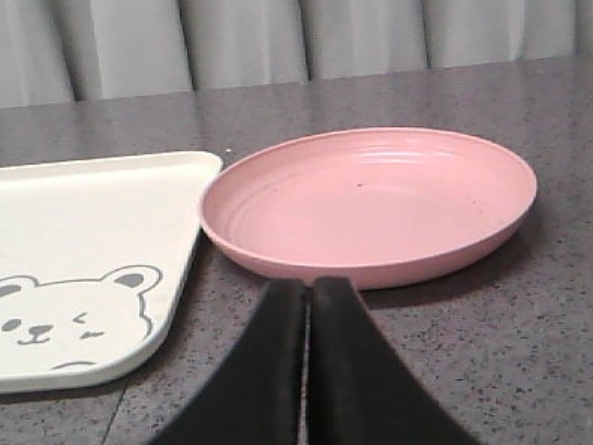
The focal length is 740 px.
[request] How much distance separates the camera from the bear drawing?
[reply] around 378 millimetres
[request] How far is the tray seen at [21, 276] from the end effector fingertips?
[reply] around 353 millimetres
[request] How far forward of the tool tip is the pink plate, along the tool axis?
[reply] around 321 millimetres
[request] State the lateral offset of the pink plate with respect to the gripper tips.
[reply] 46 millimetres right
